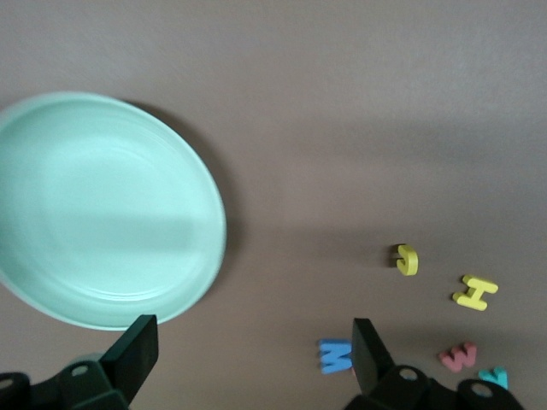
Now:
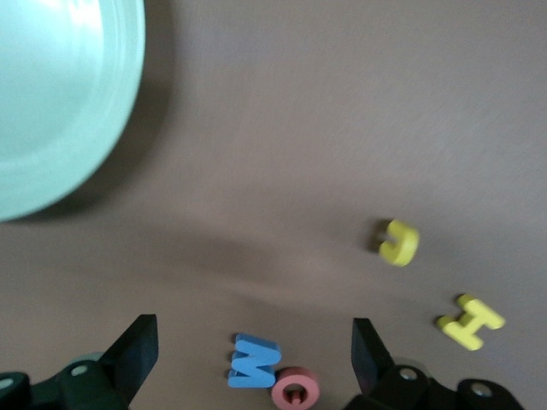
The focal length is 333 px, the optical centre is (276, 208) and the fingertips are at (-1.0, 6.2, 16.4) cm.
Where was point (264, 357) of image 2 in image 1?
[341, 350]
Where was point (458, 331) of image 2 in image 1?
[468, 300]
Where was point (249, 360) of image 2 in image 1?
[332, 354]
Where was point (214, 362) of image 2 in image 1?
[309, 360]
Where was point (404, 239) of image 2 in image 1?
[408, 258]
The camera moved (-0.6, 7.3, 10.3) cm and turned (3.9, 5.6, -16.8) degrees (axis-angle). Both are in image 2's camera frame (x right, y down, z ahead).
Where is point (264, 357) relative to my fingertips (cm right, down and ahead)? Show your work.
Same point in image 1: (341, 350)
Lens distortion: small
Without the rotation = (341, 350) rotated by (-3.9, -5.6, 16.8) degrees = (262, 385)
Shift in y = 385 - 357 = 28 px
Pixels from centre = 385 - 208 = 177 px
Depth = (focal length * move down - pixels from centre * move ahead) / shift = (333 * 7.3 - 177 * 10.3) / 28 = (2430.9 - 1823.1) / 28 = 607.8 / 28 = 21.7 cm
Right of the camera = (x - centre x) * depth / focal length = (264 - 276) * 21.7 / 333 = -0.8 cm
Down from the camera = (y - centre y) * depth / focal length = (357 - 208) * 21.7 / 333 = 9.7 cm
Offset = (right, down, depth) - fingertips = (-0.8, 9.7, 21.7) - (-1.0, 6.2, 16.4) = (0.2, 3.5, 5.3) cm
Between the fingers? no
